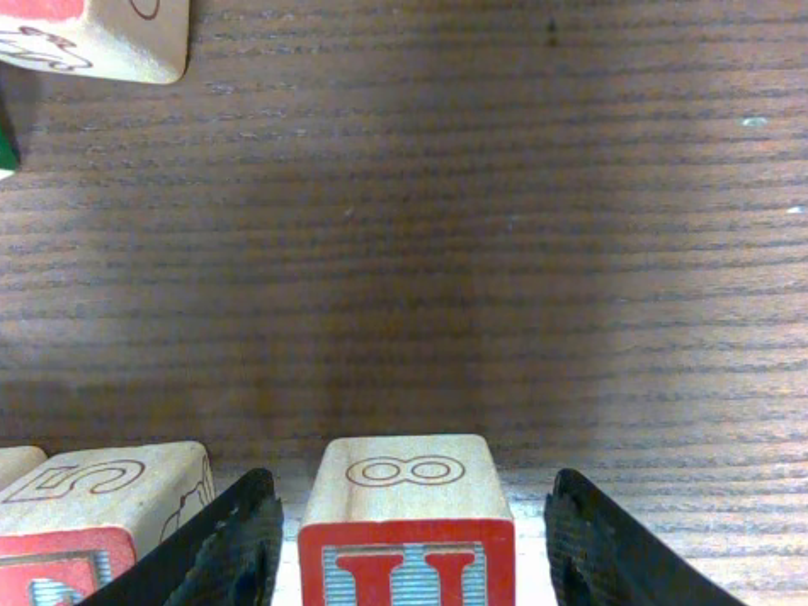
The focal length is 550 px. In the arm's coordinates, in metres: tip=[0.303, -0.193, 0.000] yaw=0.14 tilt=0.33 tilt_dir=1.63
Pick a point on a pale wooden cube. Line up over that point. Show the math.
Pale wooden cube: pixel (405, 538)
Where the gripper would land: (401, 502)
Gap right in the picture: about 0.000 m
Gap up in the picture: about 0.005 m, after correcting for the viewing angle (in raw pixels, the point is below the landing spot)
Picture right, in the arm's axes = (cos(yaw), sin(yaw)) = (cos(0.14), sin(0.14)) = (0.990, 0.140)
Picture up, in the arm's axes = (-sin(yaw), cos(yaw)) = (-0.140, 0.990)
Move = gap right * picture right + gap up * picture up = 0.000 * (0.990, 0.140) + 0.005 * (-0.140, 0.990) = (-0.001, 0.005) m
Target = tip + move = (0.303, -0.193) + (-0.001, 0.005) = (0.302, -0.188) m
Length of the move = sqrt((-0.001)^2 + 0.005^2) = 0.005 m
Lined up to begin with (within 0.02 m)? 0.005 < 0.02, so yes
